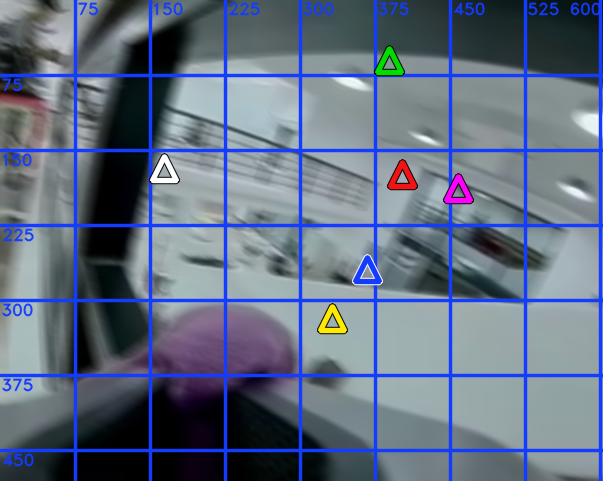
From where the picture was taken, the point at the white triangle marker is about 3.8 meters away.
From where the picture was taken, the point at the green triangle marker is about 4.7 meters away.
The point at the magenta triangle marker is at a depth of 6.7 meters.
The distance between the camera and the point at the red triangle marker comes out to 7.1 meters.
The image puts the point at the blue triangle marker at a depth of 7.5 meters.
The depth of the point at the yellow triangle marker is 1.8 meters.
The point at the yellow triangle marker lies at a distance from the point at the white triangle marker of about 3.3 meters.
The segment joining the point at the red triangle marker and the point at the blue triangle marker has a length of 2.4 meters.
